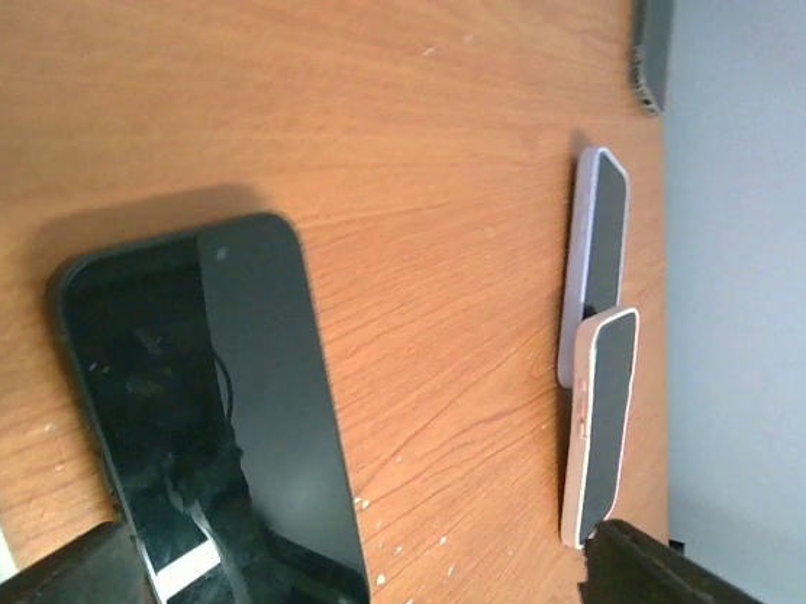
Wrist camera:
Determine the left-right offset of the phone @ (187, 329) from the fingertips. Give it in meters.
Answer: left by 0.04
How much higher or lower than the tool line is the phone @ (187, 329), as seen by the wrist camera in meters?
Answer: up by 0.02
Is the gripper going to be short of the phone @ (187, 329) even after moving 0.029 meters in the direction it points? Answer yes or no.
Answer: yes
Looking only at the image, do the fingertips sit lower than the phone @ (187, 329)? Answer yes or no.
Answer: yes
